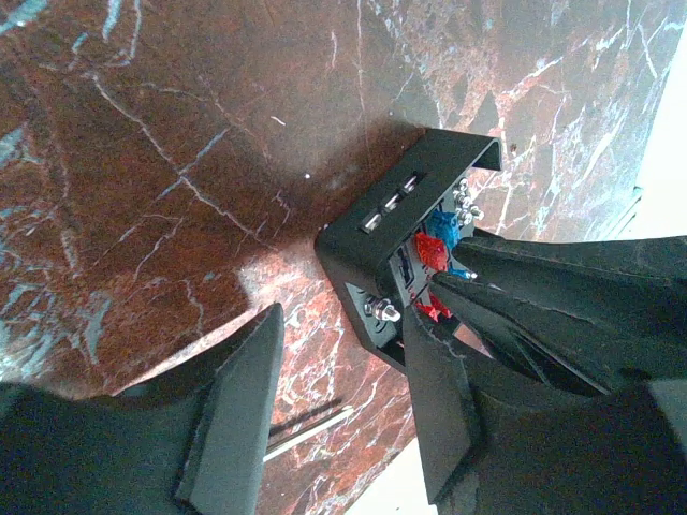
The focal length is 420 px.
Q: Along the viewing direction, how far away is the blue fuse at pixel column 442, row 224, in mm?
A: It's about 174 mm away.
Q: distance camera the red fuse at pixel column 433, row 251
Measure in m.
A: It's roughly 0.171 m from the lens.
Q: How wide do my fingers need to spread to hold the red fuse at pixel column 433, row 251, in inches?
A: Around 0.5 in across.
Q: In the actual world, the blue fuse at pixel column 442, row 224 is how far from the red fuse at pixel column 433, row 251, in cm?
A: ~1.2 cm
